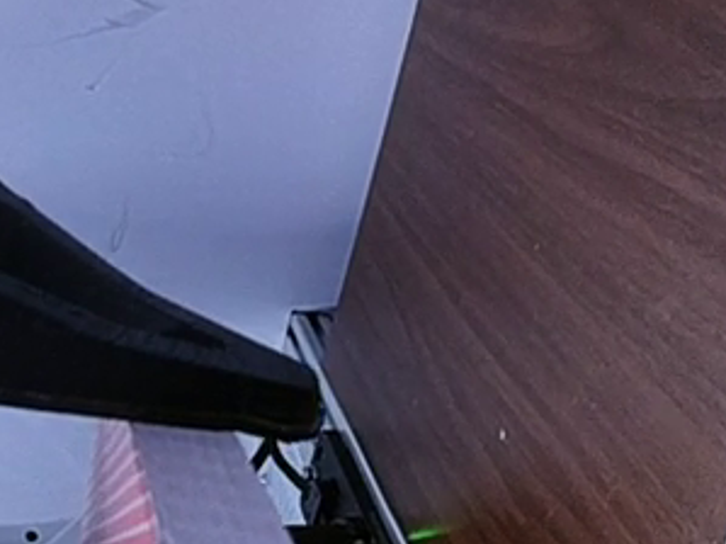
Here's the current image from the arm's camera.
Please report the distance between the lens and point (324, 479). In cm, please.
It's 50.3 cm away.
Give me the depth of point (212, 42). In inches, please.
19.2 in or so.
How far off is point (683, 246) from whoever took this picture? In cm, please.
About 26.1 cm from the camera.
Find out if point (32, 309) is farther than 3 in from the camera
yes
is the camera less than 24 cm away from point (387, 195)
no
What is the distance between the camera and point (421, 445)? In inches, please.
Estimated at 16.6 in.
